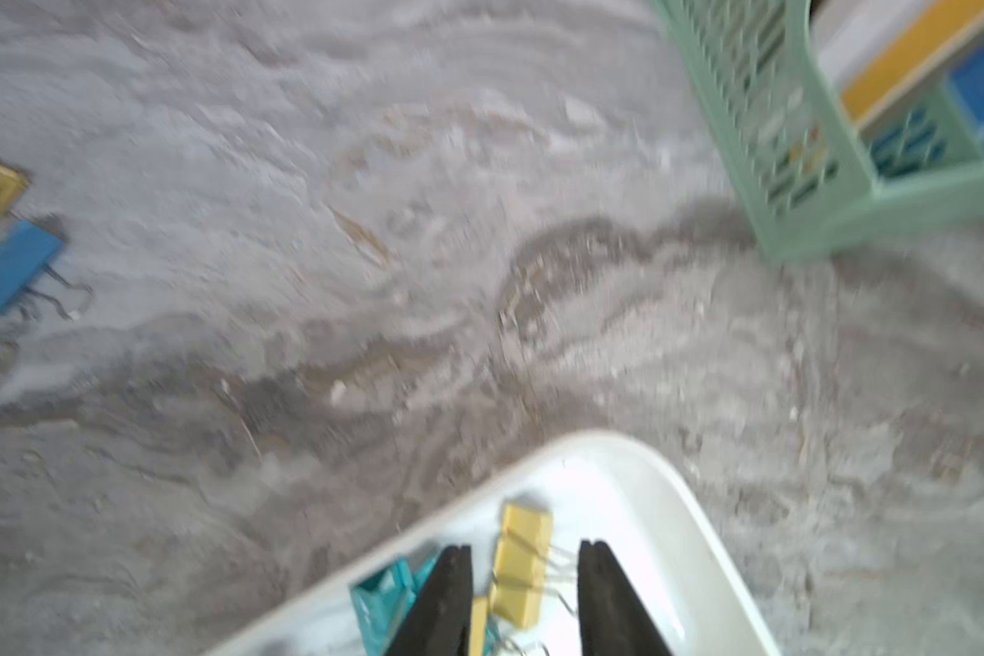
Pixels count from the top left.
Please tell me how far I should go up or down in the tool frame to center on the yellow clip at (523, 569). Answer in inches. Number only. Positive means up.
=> -4.9
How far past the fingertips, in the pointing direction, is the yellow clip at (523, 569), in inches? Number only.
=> 3.2
